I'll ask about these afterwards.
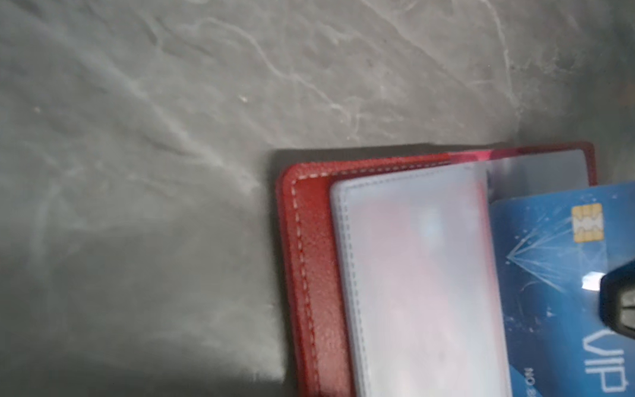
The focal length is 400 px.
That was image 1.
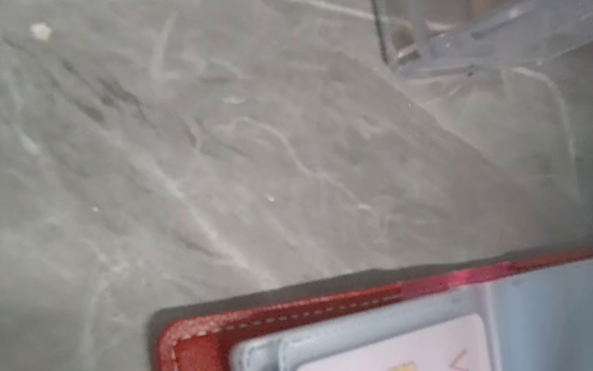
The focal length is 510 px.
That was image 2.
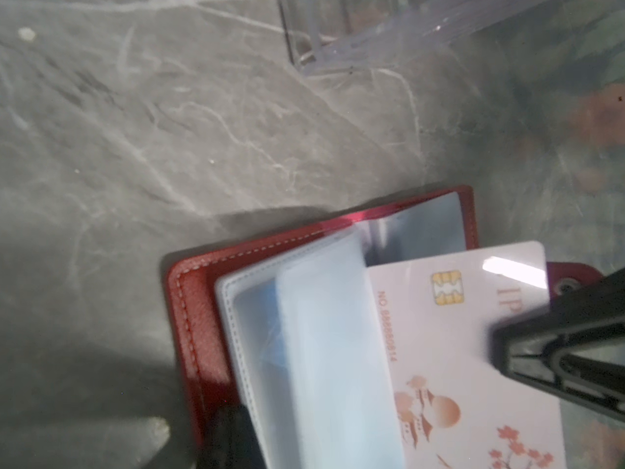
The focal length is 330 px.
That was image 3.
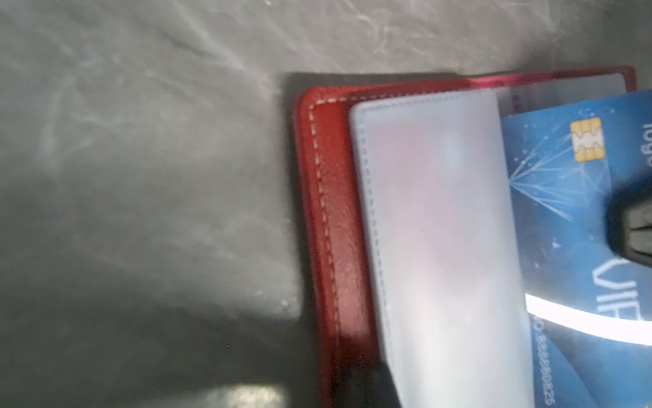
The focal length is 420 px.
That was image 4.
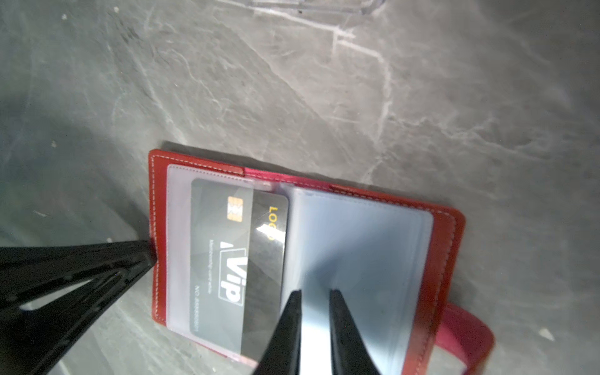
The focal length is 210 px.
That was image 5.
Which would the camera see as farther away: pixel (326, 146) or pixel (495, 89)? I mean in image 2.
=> Pixel (495, 89) is the farther one.
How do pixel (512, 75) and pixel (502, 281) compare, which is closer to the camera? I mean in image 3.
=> Closer: pixel (502, 281)
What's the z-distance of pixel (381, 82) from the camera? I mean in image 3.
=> It's about 6.0 in away.
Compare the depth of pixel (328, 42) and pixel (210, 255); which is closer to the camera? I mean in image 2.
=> I'd say pixel (210, 255).
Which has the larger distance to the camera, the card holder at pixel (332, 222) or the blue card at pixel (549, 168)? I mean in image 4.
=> The blue card, by depth.
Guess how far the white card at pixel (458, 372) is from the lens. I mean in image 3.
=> Roughly 5.3 in.
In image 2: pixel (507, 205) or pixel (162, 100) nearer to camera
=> Pixel (162, 100) is closest.
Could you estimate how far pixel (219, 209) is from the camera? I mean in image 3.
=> That's 3.8 in.
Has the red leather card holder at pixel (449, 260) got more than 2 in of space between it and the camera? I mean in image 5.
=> Yes.
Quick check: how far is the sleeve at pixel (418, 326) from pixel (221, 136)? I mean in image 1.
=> Straight line: 2.7 in.
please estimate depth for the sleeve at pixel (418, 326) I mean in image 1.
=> 4.2 in or so.
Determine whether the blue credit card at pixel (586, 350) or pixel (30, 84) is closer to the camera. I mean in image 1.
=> Pixel (30, 84) is in front.
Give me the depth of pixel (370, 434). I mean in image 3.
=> The camera is 5.0 in from pixel (370, 434).
